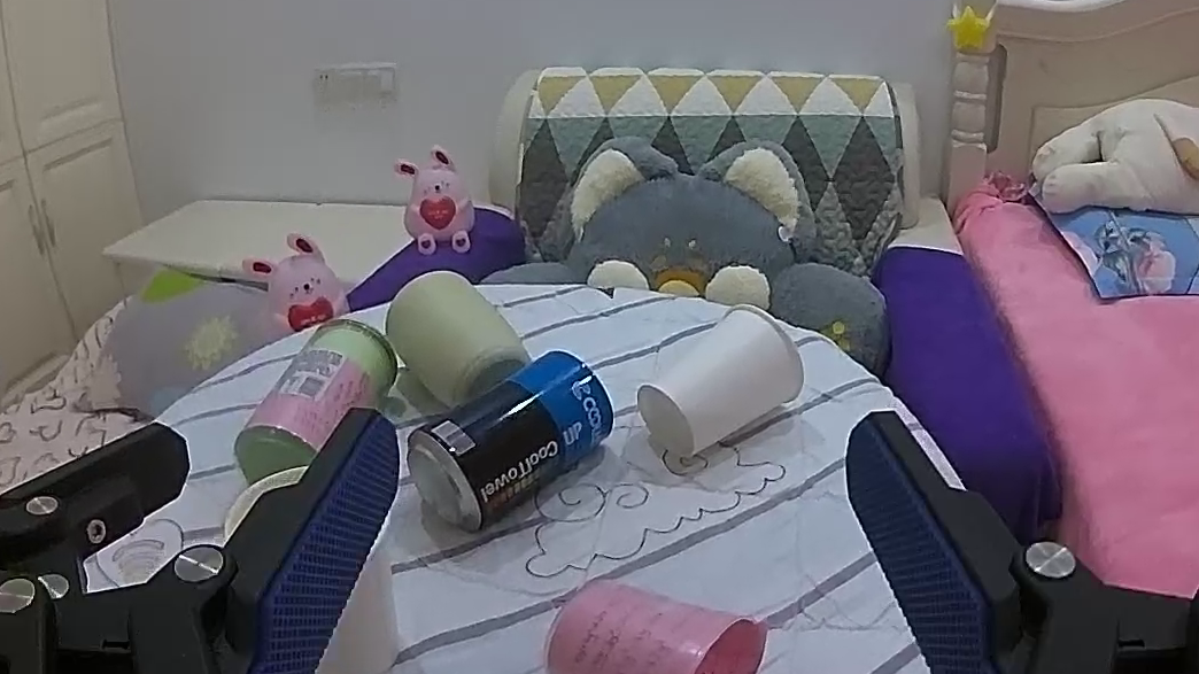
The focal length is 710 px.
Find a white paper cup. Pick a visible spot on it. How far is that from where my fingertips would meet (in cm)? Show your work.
Where the fingertips would meet: at (625, 432), depth ≈ 12.9 cm
White paper cup: at (743, 370), depth ≈ 42.2 cm
Ahead = object depth − fingertip depth = 42.2 − 12.9 = 29.3 cm
Right of the fingertips ≈ 7.4 cm
Down from the fingertips ≈ 4.4 cm
Distance = √(ahead² + right² + down²) = √(29.3² + 7.4² + 4.4²) = 30.5 cm
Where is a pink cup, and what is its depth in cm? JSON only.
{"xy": [654, 665], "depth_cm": 22.8}
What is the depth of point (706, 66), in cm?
132.4
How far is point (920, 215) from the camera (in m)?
1.171
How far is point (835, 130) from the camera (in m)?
1.152
